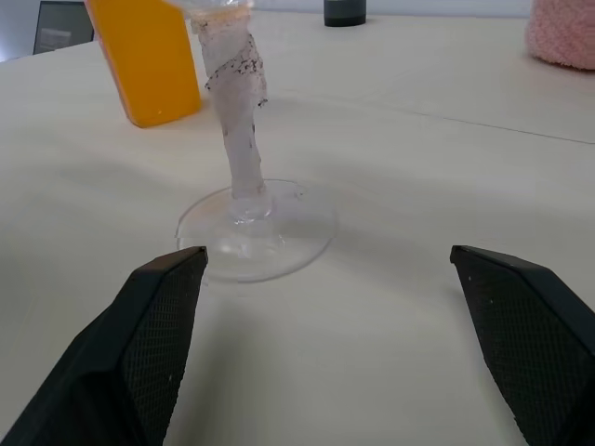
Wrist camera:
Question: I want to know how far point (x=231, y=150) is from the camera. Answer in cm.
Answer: It's roughly 13 centimeters from the lens.

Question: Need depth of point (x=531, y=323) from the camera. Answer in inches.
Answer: The camera is 3 inches from point (x=531, y=323).

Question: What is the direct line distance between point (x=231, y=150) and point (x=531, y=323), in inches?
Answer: The distance is about 4 inches.

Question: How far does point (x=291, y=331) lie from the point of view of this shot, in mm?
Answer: About 117 millimeters.

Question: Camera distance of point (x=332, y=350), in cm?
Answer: The camera is 11 centimeters from point (x=332, y=350).

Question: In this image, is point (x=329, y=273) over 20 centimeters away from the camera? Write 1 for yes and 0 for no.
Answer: 0

